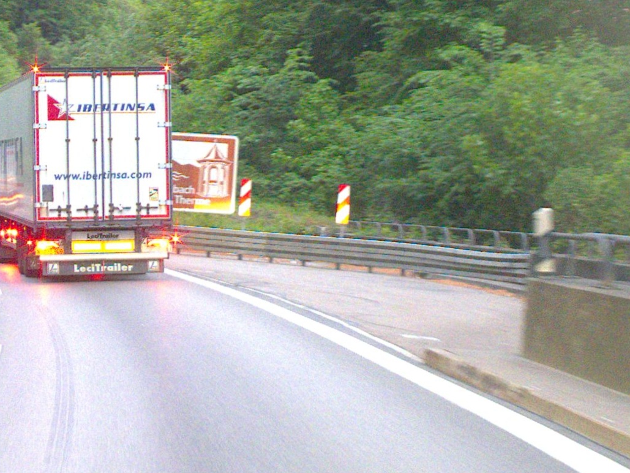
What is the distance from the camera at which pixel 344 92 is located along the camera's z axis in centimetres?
7525

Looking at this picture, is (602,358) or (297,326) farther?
(297,326)

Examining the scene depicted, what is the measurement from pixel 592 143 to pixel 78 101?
21198mm

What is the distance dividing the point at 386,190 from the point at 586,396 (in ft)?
171

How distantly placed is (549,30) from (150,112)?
33.8 metres

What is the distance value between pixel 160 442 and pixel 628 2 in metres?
56.5

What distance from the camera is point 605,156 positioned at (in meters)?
55.1

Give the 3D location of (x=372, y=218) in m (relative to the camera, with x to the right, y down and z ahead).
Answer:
(1.72, -0.53, 62.76)

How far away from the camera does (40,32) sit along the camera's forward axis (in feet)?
122

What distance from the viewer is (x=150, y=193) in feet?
123

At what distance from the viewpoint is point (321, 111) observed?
75114 millimetres

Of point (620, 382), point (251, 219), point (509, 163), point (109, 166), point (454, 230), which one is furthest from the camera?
point (251, 219)

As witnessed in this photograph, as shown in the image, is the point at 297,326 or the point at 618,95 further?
the point at 618,95

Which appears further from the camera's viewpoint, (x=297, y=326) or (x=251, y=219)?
(x=251, y=219)

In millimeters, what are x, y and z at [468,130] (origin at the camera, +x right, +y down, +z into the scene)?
(4307, -2970, 59203)

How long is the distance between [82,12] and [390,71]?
3663 cm

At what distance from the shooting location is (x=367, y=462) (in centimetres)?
1226

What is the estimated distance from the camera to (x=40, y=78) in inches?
1596

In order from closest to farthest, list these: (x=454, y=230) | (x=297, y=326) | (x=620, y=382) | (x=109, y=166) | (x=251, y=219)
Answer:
1. (x=620, y=382)
2. (x=297, y=326)
3. (x=109, y=166)
4. (x=454, y=230)
5. (x=251, y=219)

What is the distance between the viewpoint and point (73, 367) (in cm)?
1900

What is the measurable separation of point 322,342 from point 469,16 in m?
47.7

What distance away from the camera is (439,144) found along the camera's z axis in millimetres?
64533

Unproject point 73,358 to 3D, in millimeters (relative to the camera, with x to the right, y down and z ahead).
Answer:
(-2375, 1185, 20534)
